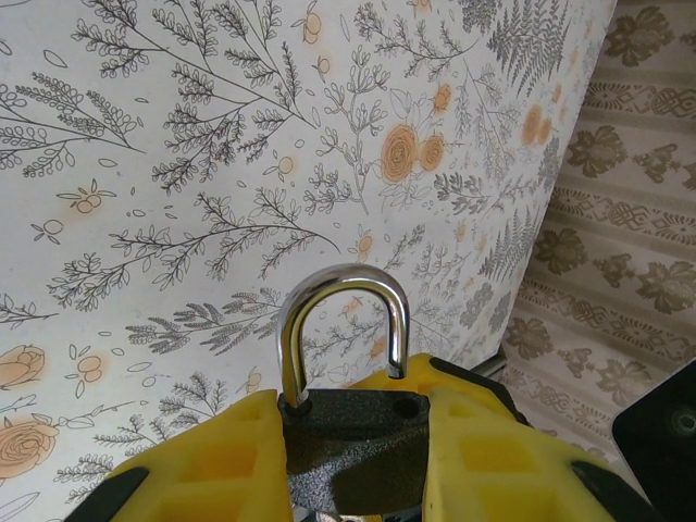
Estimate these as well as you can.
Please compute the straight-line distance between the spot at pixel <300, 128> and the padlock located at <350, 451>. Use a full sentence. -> The vector from the spot at pixel <300, 128> to the padlock located at <350, 451> has a length of 7.0 inches.
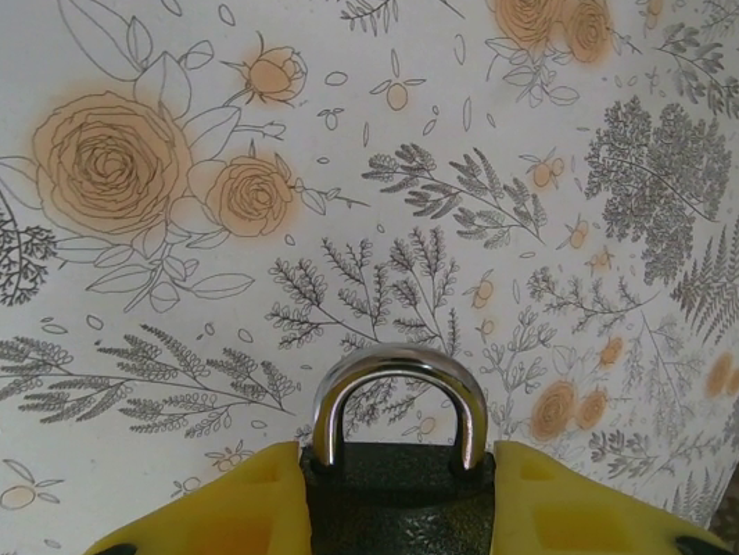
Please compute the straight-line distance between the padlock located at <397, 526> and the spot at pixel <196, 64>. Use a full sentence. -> The vector from the padlock located at <397, 526> to the spot at pixel <196, 64> has a length of 5.4 inches.
